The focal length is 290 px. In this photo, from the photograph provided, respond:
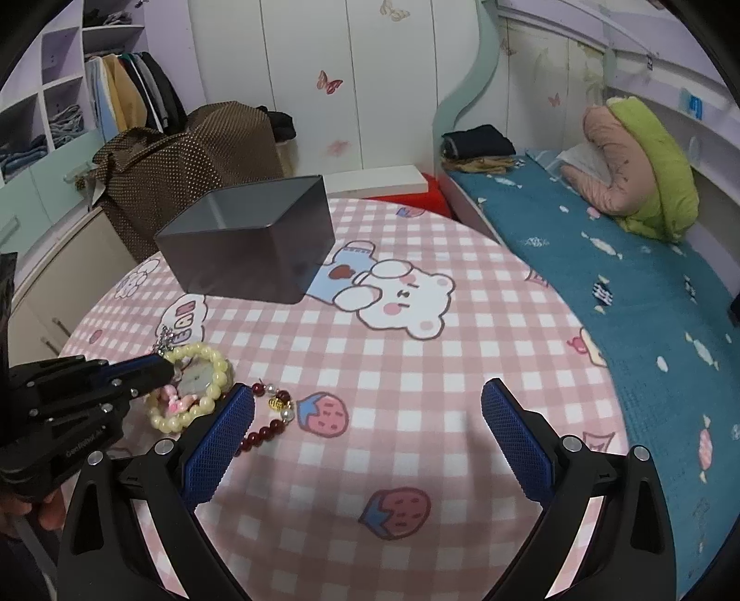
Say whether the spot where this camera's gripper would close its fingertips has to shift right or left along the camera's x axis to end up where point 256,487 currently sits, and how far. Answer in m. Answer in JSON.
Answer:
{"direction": "left", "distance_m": 0.057}

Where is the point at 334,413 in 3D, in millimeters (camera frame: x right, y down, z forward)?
(-16, 58, 150)

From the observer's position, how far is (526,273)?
0.211 meters

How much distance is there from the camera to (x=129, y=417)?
151 mm

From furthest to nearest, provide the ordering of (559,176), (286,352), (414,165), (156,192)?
1. (414,165)
2. (559,176)
3. (156,192)
4. (286,352)

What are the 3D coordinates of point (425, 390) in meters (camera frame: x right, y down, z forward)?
(0.035, 0.046, 0.153)

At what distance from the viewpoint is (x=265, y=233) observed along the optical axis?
0.570ft

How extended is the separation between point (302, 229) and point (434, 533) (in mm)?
211

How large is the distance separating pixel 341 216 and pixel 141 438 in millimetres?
289

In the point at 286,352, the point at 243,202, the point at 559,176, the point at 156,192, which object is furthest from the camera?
the point at 559,176

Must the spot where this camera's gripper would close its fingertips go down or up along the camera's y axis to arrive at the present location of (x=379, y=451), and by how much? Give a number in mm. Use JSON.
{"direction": "down", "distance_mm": 36}

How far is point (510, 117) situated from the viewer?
3.741ft

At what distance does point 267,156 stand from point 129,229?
57.5 centimetres

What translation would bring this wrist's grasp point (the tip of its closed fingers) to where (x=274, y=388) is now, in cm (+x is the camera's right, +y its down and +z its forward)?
(-5.6, 1.3, 3.6)

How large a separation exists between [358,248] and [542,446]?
226mm

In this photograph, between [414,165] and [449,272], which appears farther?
[414,165]

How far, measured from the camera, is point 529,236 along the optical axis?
74.4 centimetres

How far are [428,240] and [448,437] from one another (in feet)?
0.595

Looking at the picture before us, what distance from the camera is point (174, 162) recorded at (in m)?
0.583

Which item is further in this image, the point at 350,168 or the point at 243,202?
the point at 350,168

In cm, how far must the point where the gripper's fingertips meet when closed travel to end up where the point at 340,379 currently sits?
4.0

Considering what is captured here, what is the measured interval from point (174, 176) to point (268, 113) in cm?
60.6

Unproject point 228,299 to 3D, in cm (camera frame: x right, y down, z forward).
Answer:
(-11.9, -0.7, 23.3)

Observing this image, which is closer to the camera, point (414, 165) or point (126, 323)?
point (126, 323)

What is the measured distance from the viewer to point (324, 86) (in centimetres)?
106.4

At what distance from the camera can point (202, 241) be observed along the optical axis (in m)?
0.191

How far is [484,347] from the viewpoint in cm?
16.7
